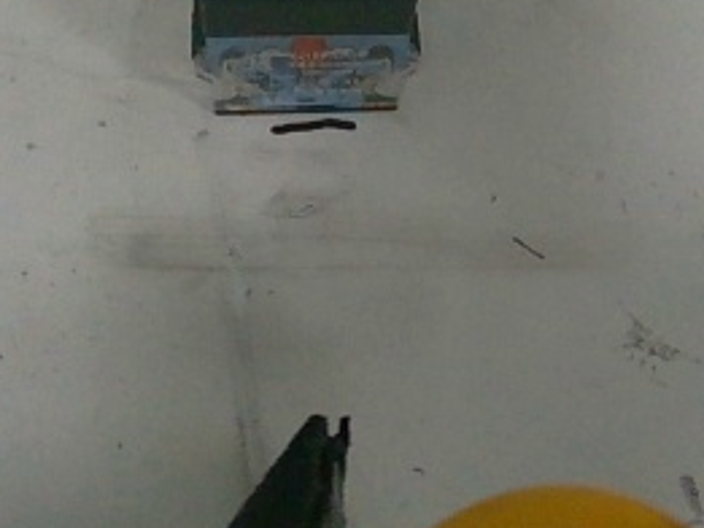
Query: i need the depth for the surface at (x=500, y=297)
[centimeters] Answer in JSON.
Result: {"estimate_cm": 17.9}
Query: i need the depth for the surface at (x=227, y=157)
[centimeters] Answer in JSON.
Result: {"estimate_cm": 18.5}
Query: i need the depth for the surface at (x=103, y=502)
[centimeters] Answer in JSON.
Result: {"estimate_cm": 16.3}
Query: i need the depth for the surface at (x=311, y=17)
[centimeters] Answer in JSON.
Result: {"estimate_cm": 16.0}
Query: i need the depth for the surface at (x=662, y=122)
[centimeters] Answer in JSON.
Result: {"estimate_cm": 19.3}
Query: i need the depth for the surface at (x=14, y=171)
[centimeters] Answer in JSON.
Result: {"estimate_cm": 18.2}
